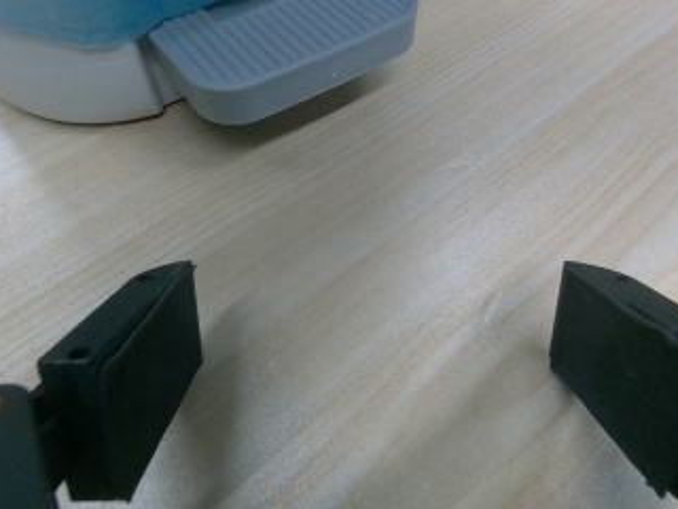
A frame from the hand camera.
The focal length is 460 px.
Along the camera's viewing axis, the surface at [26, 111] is 0.15 meters out.
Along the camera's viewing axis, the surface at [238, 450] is 0.09 meters out.
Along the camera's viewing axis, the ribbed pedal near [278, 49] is 0.11 meters out.
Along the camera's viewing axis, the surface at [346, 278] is 0.11 meters out.
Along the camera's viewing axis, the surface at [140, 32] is 0.12 meters out.
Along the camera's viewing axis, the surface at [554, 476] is 0.09 meters out.
